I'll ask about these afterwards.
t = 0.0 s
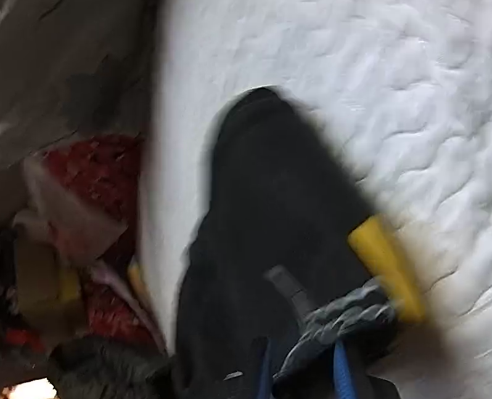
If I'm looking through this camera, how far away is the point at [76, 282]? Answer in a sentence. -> Relative to the camera, the point at [76, 282] sits at a depth of 1084 mm.
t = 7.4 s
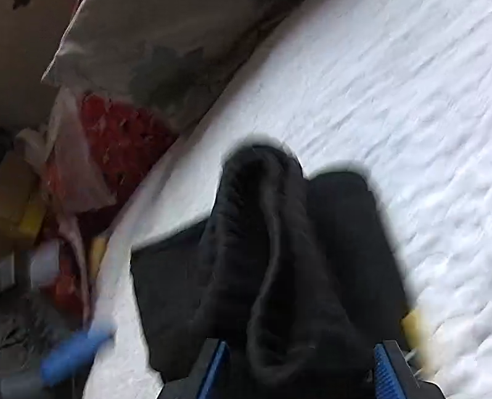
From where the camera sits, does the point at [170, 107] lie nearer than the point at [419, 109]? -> no
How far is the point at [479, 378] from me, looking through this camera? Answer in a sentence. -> From where the picture was taken, the point at [479, 378] is about 111 mm away.
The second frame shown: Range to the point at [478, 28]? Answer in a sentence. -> From the lens, the point at [478, 28] is about 163 mm away.
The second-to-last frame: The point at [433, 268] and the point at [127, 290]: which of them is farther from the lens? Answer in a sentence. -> Depth comparison of the point at [433, 268] and the point at [127, 290]: the farther is the point at [127, 290].
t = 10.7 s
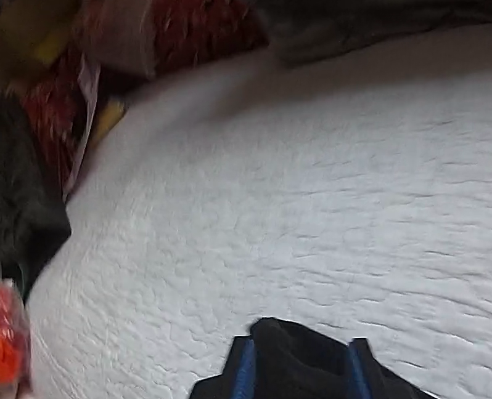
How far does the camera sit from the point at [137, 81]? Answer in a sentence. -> The distance between the lens and the point at [137, 81] is 762 mm.
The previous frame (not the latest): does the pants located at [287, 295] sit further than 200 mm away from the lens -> no
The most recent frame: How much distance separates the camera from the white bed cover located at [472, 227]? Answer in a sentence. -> Measured from the camera, the white bed cover located at [472, 227] is 196 mm away.
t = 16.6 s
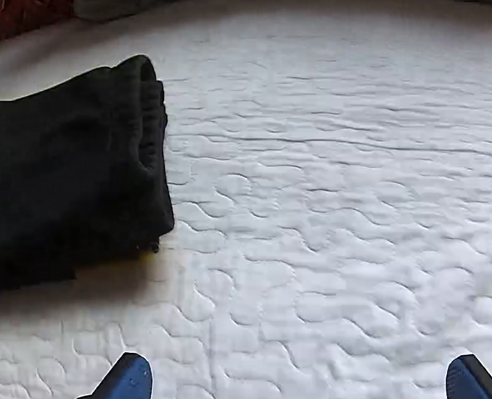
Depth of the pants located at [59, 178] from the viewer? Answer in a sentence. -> The pants located at [59, 178] have a depth from the camera of 201 mm.
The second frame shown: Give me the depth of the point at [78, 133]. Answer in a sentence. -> The scene depth at the point at [78, 133] is 750 mm.
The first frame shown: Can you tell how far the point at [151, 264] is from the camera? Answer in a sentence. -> The distance from the camera to the point at [151, 264] is 728 mm.
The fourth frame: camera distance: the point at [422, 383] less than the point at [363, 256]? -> yes
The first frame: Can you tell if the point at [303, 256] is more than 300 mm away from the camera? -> no
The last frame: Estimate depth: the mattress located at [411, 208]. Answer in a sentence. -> The camera sees the mattress located at [411, 208] at a depth of 203 mm.
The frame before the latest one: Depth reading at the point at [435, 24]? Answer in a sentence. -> The scene depth at the point at [435, 24] is 320 mm.
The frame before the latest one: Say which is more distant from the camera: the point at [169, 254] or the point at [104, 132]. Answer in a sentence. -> Comparing the point at [169, 254] with the point at [104, 132], the object at greater depth is the point at [104, 132].
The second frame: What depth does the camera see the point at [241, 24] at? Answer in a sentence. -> The scene depth at the point at [241, 24] is 437 mm.
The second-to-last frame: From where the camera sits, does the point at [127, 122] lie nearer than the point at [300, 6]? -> no
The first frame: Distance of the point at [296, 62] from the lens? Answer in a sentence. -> The image puts the point at [296, 62] at a depth of 168 mm.
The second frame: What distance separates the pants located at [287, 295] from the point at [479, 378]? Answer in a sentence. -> The vector from the pants located at [287, 295] to the point at [479, 378] has a length of 82 mm.
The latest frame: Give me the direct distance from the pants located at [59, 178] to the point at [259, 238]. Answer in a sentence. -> Going straight from the pants located at [59, 178] to the point at [259, 238] covers 122 mm.
